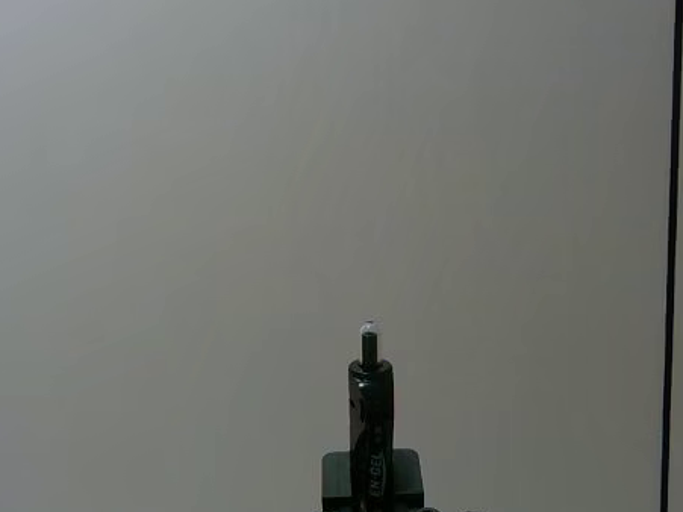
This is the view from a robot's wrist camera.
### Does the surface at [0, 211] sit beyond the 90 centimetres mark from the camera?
No

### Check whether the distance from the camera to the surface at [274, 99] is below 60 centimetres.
Yes

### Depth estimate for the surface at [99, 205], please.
The surface at [99, 205] sits about 40.0 centimetres away.

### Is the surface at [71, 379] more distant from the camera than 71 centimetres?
No

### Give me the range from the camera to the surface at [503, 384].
35.1 centimetres.

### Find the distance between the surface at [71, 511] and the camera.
Roughly 44.6 centimetres.

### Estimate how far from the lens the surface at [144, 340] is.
Roughly 40.7 centimetres.

